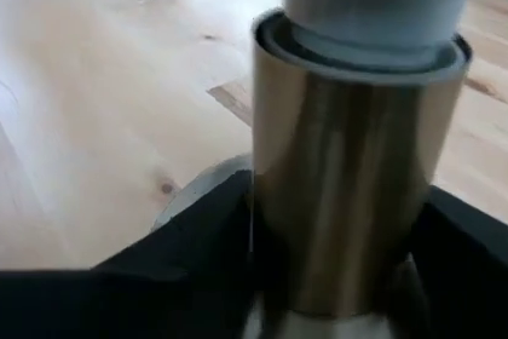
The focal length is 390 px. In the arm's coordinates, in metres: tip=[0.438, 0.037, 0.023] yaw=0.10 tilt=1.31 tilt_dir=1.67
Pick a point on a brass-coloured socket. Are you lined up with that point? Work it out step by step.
Brass-coloured socket: pixel (342, 182)
Going straight down, the gripper lands at: (325, 267)
Gap right in the picture ≈ -0.002 m
Gap up in the picture ≈ -0.027 m (measured in the arm's xy plane; from this camera angle, the point appears above the landing spot)
Picture right, in the arm's axes = (cos(yaw), sin(yaw)) = (cos(0.10), sin(0.10)) = (0.995, 0.100)
Picture up, in the arm's axes = (-sin(yaw), cos(yaw)) = (-0.100, 0.995)
Move = gap right × picture right + gap up × picture up = -0.002 × (0.995, 0.100) + (-0.027) × (-0.100, 0.995) = (0.001, -0.027) m
Target = tip + move = (0.438, 0.037) + (0.001, -0.027) = (0.439, 0.010) m
Distance to move = √(0.001² + (-0.027)²) = 0.027 m
Lined up (within 0.02 m)? 0.027 ≥ 0.02, so no
